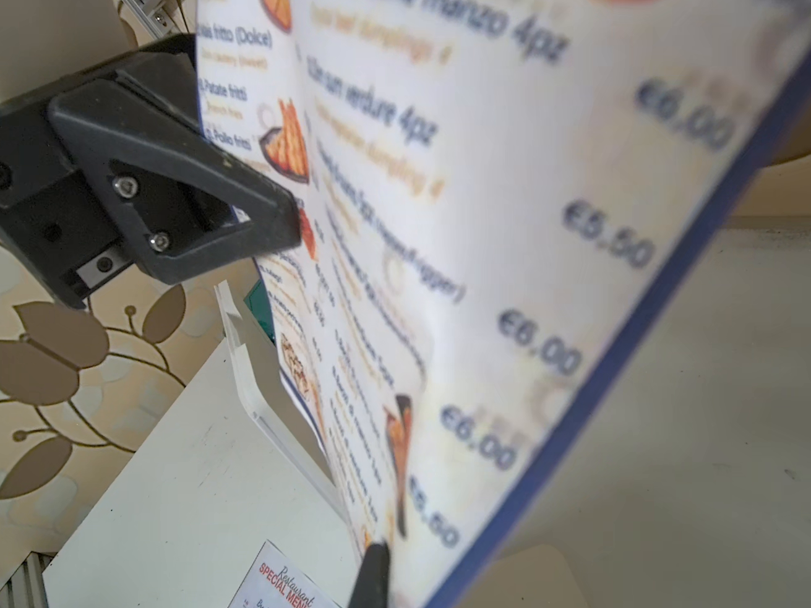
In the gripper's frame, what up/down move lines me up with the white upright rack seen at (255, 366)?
Move the gripper 0.050 m down.
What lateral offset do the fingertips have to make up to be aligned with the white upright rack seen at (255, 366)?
I'd say 0.085 m to the left.
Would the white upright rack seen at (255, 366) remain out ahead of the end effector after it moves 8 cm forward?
yes
